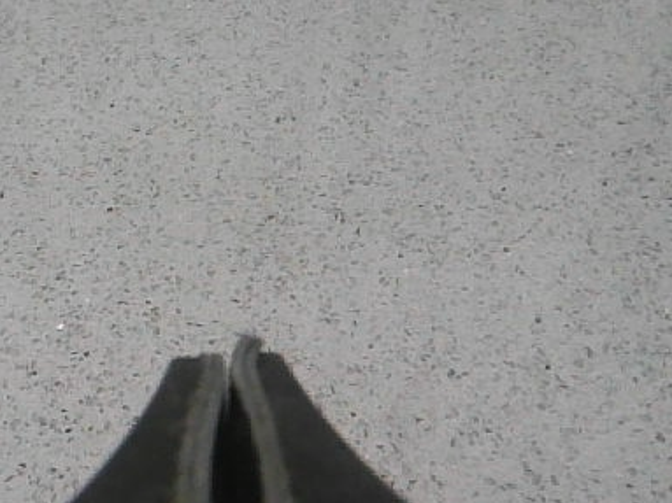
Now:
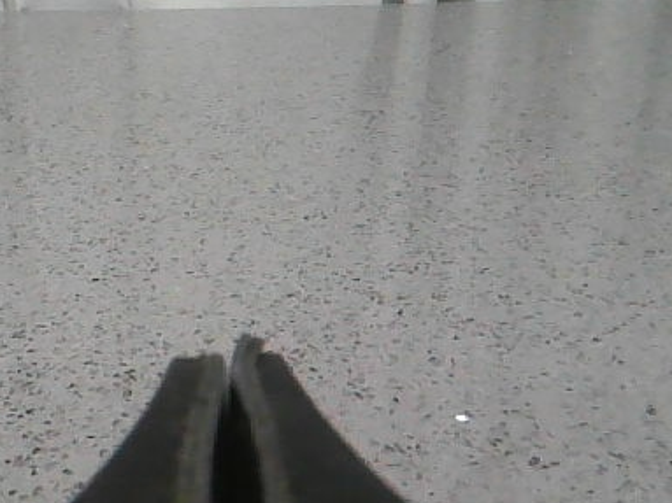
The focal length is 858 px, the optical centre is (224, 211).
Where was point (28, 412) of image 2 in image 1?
[85, 355]
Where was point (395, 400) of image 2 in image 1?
[354, 323]
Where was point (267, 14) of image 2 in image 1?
out of view
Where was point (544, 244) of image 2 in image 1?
[475, 141]
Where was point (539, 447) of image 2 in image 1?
[455, 360]
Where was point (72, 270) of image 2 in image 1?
[88, 199]
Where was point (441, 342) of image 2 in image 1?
[388, 261]
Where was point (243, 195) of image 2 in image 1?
[220, 92]
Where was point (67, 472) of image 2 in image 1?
[125, 408]
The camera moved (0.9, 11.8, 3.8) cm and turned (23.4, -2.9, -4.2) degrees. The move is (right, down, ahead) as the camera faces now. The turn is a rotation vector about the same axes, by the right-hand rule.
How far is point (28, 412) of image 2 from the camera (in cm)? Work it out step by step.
Same point in image 1: (85, 355)
Lens distortion: small
Without the rotation = (85, 355) rotated by (-23.4, 2.9, 4.2) degrees = (84, 751)
Disparity in y = 751 - 412 = 339 px
Pixels from centre = 751 - 211 = 540 px
Depth = (focal length · move down - pixels from centre · move ahead) / disparity = (858 · 11.8 - 540 · 3.8) / 339 = (10124.4 - 2052) / 339 = 8072.4 / 339 = 23.8 cm
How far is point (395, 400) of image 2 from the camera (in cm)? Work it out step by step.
Same point in image 1: (354, 323)
Lens distortion: small
Without the rotation = (354, 323) rotated by (-23.4, 2.9, 4.2) degrees = (399, 740)
Disparity in y = 740 - 400 = 340 px
Pixels from centre = 740 - 211 = 529 px
Depth = (focal length · move down - pixels from centre · move ahead) / disparity = (858 · 11.8 - 529 · 3.8) / 340 = (10124.4 - 2010.2) / 340 = 8114.2 / 340 = 23.9 cm
